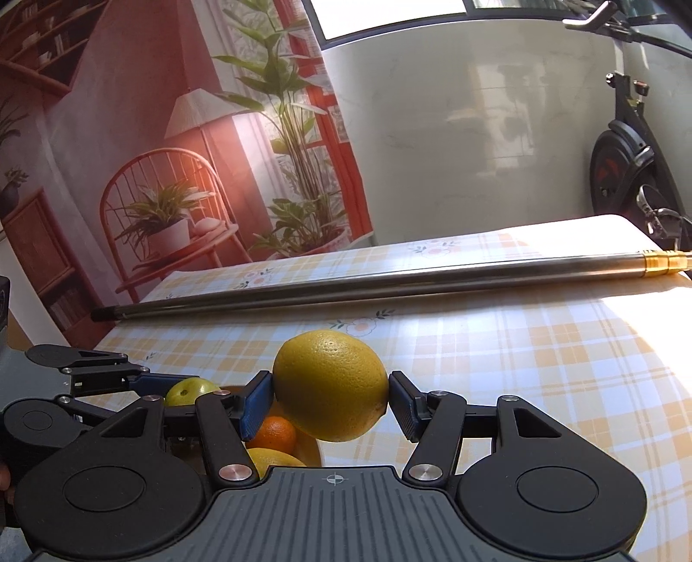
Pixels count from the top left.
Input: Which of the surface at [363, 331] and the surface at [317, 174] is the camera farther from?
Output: The surface at [317, 174]
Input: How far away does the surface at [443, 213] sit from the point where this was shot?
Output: Approx. 1.354m
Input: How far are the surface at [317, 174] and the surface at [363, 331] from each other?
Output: Approx. 0.895m
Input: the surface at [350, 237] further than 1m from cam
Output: Yes
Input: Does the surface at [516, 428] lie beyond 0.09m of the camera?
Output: No
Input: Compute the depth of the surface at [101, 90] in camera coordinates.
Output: Approx. 0.620m
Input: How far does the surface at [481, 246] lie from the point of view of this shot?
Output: Approx. 0.406m
